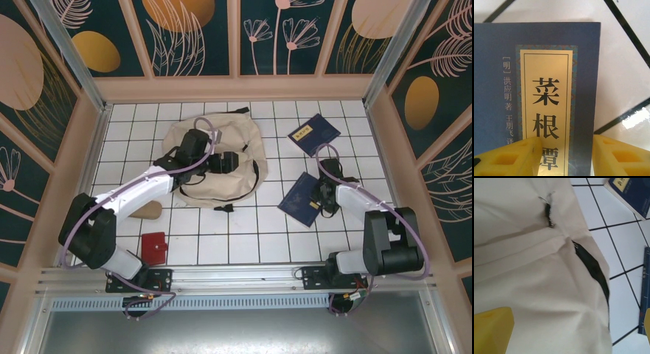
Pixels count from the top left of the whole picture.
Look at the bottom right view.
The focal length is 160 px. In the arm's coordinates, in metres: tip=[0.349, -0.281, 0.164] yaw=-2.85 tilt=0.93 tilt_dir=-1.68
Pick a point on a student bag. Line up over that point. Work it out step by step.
Student bag: at (508, 259)
Where the gripper would land: (534, 316)
Offset right in the image ≈ -0.036 m
Offset up in the image ≈ 0.066 m
Image right, in the arm's axes = (cos(yaw), sin(yaw)) = (cos(-2.85), sin(-2.85)) = (-0.958, -0.287)
Image up, in the arm's axes = (-sin(yaw), cos(yaw)) = (0.287, -0.958)
Move = offset right * image right + offset up * image up = -0.036 * (-0.958, -0.287) + 0.066 * (0.287, -0.958) = (0.053, -0.053) m
Target = tip + move = (0.349, -0.281) + (0.053, -0.053) = (0.402, -0.334) m
Length of the move = sqrt(0.053^2 + (-0.053)^2) = 0.075 m
Already lined up (within 0.02 m)? 0.075 >= 0.02, so no
